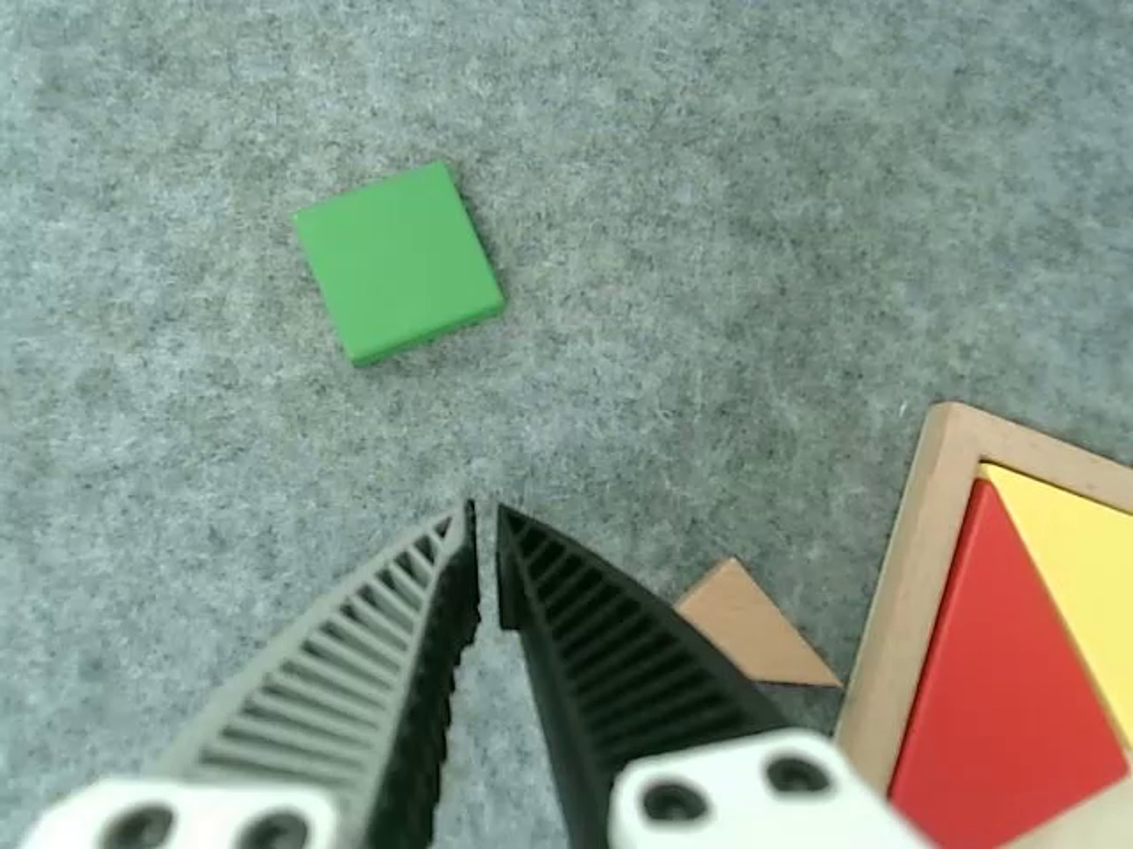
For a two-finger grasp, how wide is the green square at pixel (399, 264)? About 3.6 centimeters.
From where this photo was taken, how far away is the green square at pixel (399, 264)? It's about 17.2 centimeters away.
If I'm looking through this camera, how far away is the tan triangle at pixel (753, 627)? Maybe 16.6 centimeters.
